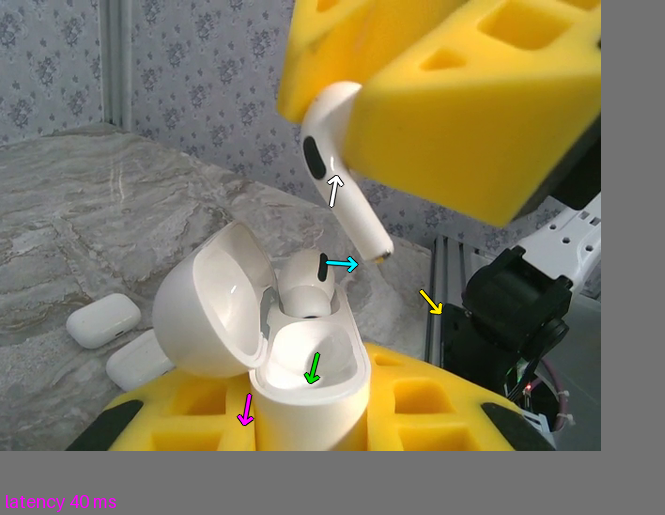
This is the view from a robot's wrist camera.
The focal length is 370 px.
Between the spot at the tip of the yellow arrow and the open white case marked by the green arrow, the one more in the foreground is the open white case marked by the green arrow.
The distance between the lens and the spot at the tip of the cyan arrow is 552 mm.
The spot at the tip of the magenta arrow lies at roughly 56 mm from the camera.
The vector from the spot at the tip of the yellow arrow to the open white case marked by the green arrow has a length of 488 mm.
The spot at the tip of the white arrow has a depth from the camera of 61 mm.
